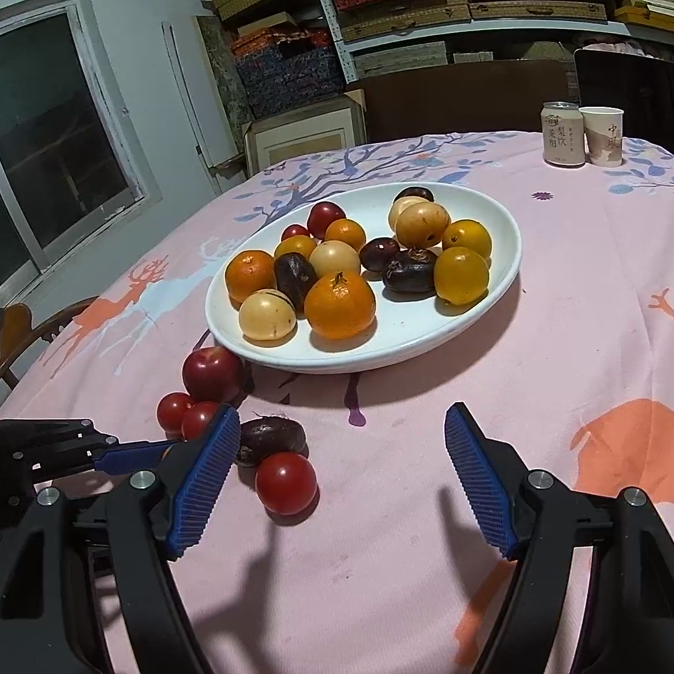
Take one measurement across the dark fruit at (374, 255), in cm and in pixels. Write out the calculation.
Actual size ~ 3.1 cm
Opposite edges: (364, 267), (391, 237)
Size in pixels = sqrt((391 - 364)**2 + (267 - 237)**2) = 40 px
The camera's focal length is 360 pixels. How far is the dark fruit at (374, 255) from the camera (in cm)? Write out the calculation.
Depth = focal length * actual size / size in pixels = 360 * 3.1 / 40 = 27.9 cm
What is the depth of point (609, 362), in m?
0.160
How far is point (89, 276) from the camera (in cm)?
110.0
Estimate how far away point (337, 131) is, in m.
1.349
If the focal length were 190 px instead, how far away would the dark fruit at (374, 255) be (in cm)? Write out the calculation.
Depth = focal length * actual size / size in pixels = 190 * 3.1 / 40 = 14.7 cm
